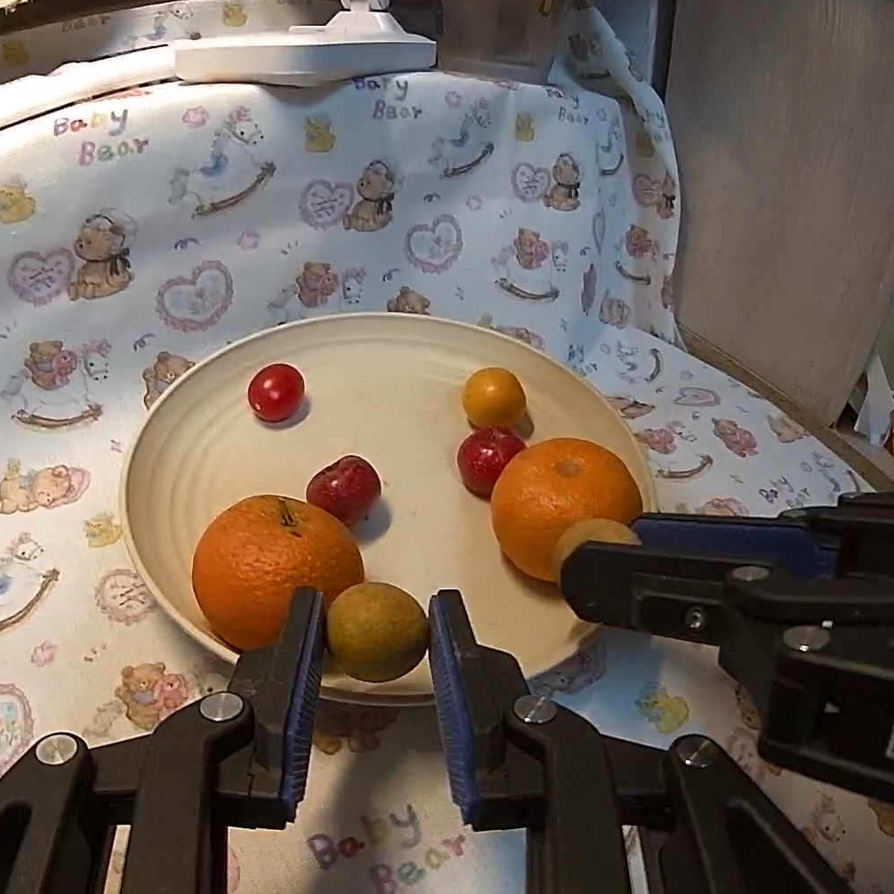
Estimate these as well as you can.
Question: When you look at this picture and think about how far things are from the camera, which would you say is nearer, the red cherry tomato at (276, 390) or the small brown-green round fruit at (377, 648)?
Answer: Pretty sure it's the small brown-green round fruit.

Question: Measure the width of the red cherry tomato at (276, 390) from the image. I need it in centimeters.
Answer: That'd be about 2.5 cm.

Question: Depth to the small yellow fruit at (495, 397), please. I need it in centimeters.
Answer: I'd estimate 22.1 cm.

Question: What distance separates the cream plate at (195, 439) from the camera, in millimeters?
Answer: Roughly 216 mm from the viewpoint.

